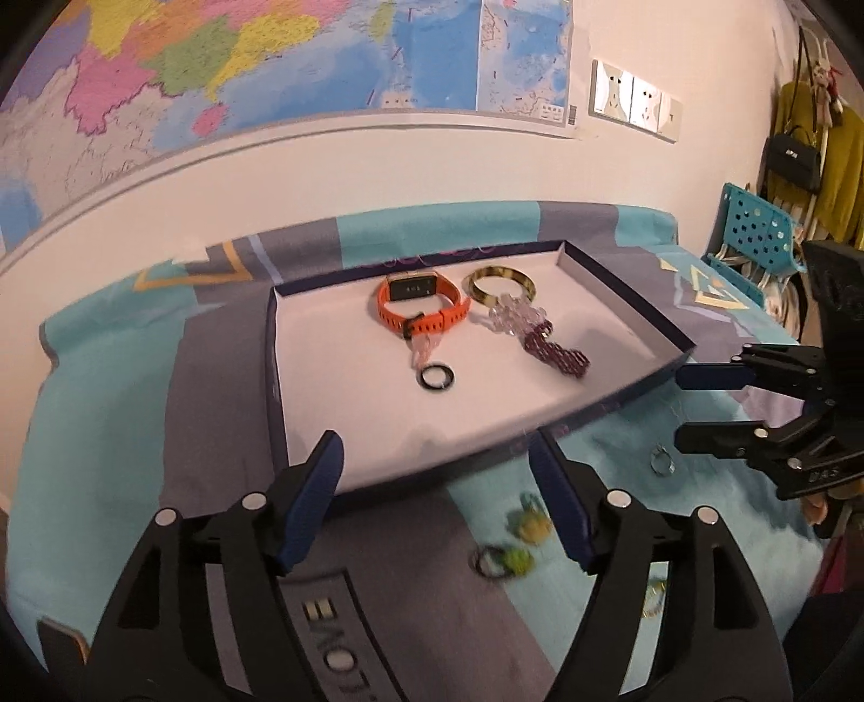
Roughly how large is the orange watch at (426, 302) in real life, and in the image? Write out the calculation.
True size ~ 6.9 cm
Opposite edges: (378, 311), (466, 296)
Size in pixels = sqrt((466 - 378)**2 + (311 - 296)**2) = 89 px
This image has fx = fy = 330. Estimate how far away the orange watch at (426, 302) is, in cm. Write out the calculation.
Distance from the camera = focal length * true size / size in pixels = 330 * 6.9 / 89 = 25.6 cm
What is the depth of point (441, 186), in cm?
34.8
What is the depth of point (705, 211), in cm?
56.9
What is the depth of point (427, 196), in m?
0.350
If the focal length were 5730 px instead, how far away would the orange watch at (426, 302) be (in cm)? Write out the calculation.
Distance from the camera = focal length * true size / size in pixels = 5730 * 6.9 / 89 = 444.2 cm
